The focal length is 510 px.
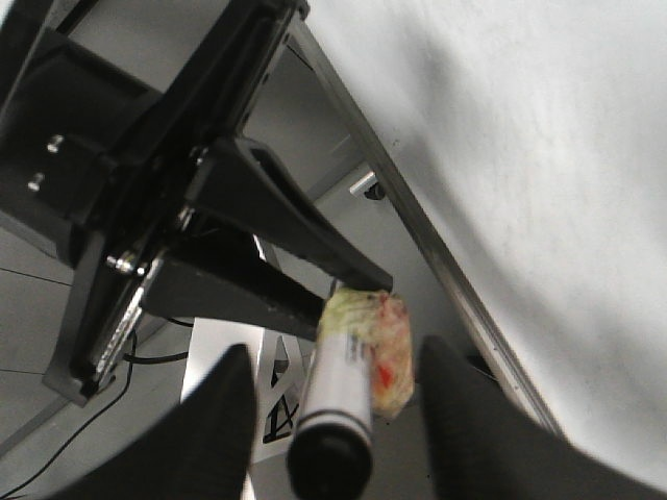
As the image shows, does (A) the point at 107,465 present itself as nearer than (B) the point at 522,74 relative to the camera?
Yes

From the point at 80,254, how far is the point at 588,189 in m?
0.168

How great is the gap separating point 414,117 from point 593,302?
0.437 feet

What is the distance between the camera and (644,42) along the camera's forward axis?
13.9 cm

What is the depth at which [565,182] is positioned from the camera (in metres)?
0.179

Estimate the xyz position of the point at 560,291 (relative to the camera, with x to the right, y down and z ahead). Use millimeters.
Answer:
(85, 20, 196)

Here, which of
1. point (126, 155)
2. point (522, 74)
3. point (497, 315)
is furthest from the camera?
point (497, 315)

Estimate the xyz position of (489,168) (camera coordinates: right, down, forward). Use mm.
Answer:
(65, -30, 219)

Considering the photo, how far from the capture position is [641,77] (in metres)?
0.142

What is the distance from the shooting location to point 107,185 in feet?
0.501

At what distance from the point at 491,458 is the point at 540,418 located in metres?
0.175

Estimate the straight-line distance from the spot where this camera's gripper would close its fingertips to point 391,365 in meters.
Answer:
0.022

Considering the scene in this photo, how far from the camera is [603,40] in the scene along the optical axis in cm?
15.1

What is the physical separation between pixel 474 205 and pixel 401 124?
0.245 feet

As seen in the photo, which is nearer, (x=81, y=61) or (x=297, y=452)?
(x=297, y=452)

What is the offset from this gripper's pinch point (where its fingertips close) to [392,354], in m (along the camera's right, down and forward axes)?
(0.014, -0.001, 0.018)

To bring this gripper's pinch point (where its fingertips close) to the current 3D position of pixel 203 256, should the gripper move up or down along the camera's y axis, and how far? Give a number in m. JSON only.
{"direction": "up", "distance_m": 0.026}

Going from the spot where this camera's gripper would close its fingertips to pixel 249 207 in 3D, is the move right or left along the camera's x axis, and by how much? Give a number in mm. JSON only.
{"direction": "left", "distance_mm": 27}

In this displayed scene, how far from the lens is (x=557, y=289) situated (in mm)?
197

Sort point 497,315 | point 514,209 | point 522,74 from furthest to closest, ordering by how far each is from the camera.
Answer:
point 497,315 → point 514,209 → point 522,74

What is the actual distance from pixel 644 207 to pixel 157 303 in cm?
15.4

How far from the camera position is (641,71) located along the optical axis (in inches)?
5.59

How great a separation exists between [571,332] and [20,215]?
0.658 ft

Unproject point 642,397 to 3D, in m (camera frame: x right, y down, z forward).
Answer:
(0.101, 0.052, 0.170)

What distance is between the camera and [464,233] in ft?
0.824

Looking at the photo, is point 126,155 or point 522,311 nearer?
point 126,155

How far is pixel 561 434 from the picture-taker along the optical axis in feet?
0.712
